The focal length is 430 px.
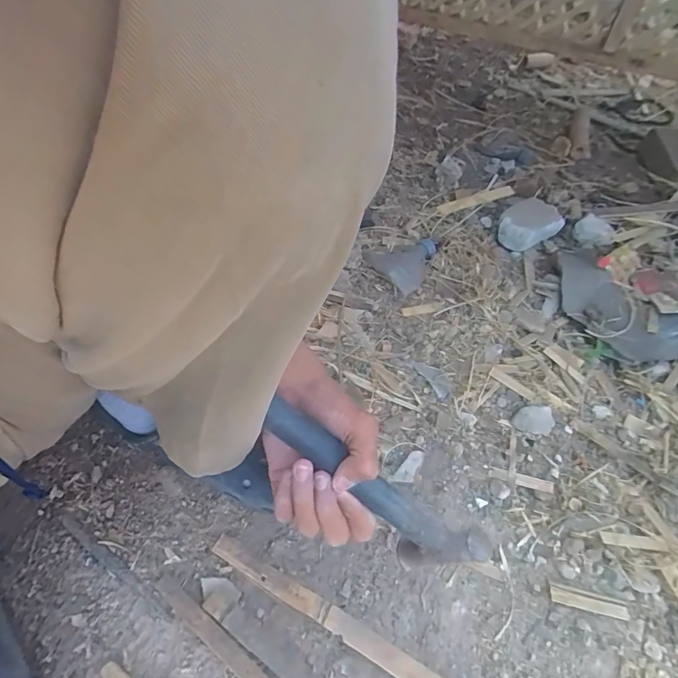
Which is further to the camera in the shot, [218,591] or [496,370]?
[496,370]

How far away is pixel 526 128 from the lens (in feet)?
3.492

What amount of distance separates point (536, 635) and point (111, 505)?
0.455 m

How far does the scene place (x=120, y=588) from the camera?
41.5cm

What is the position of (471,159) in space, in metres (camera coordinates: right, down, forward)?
(0.293, -0.397, 0.952)

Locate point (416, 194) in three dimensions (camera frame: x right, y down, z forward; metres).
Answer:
(0.155, -0.290, 0.863)

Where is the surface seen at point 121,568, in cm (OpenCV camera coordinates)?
(-21.4, 22.6, 42.4)

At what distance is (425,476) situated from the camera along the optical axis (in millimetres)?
516

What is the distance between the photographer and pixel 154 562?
0.433 metres

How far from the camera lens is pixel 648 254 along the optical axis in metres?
0.793

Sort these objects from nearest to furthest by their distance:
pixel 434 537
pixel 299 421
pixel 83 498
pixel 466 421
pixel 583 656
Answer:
pixel 299 421 → pixel 434 537 → pixel 583 656 → pixel 83 498 → pixel 466 421

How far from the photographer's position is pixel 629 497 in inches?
19.69

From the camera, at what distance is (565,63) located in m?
1.246

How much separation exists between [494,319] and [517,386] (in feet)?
0.385

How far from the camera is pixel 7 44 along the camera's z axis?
0.224ft

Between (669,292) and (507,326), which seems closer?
(507,326)

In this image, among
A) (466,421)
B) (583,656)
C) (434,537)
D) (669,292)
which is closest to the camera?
(434,537)

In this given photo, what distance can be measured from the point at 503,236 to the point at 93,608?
0.779 meters

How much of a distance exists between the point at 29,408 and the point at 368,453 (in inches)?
9.43

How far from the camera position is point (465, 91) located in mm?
1149

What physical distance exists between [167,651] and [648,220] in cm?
101.4

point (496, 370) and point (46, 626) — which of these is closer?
point (46, 626)

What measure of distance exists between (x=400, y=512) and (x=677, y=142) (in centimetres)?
105.8
